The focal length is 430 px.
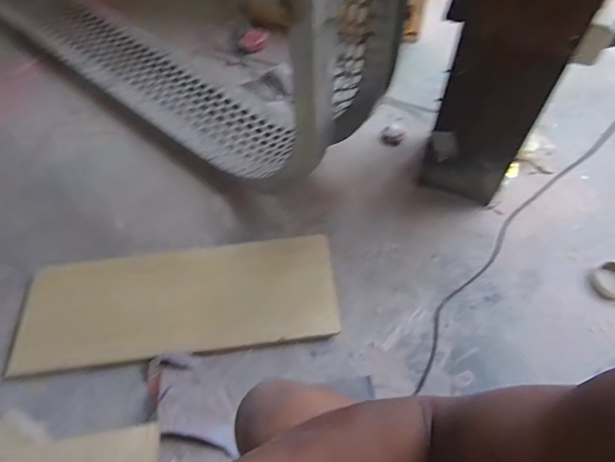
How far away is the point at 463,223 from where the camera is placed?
1.042 metres

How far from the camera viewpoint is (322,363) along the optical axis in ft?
2.897

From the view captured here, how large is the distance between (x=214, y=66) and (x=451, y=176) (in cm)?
78.0

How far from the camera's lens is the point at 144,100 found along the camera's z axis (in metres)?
1.259

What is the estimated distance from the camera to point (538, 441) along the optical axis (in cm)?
26.1

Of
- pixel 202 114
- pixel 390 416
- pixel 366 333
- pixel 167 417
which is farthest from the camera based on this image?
pixel 202 114

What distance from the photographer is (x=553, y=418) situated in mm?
259

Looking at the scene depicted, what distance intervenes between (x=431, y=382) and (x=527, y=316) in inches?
10.73

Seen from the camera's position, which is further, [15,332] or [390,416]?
[15,332]

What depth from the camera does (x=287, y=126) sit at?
3.678 ft

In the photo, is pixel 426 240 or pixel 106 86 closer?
pixel 426 240

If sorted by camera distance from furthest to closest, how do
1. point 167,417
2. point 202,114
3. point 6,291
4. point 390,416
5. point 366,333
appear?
point 202,114 → point 6,291 → point 366,333 → point 167,417 → point 390,416

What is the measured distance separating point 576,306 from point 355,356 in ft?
1.658

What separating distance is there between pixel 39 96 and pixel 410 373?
3.808 ft

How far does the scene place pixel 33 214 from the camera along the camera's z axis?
1.079 metres

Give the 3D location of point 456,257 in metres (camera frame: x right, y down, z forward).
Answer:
(0.355, 0.062, 0.997)

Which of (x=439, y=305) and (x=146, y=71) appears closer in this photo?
(x=439, y=305)

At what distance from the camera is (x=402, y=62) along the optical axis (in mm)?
1450

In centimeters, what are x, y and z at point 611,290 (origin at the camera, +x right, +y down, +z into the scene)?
(68.3, 13.4, 93.0)

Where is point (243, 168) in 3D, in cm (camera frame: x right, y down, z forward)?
(-15.3, -15.0, 103.4)

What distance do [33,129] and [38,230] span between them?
258 mm

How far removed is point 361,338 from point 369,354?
0.037 m

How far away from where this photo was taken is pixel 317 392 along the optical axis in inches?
15.99
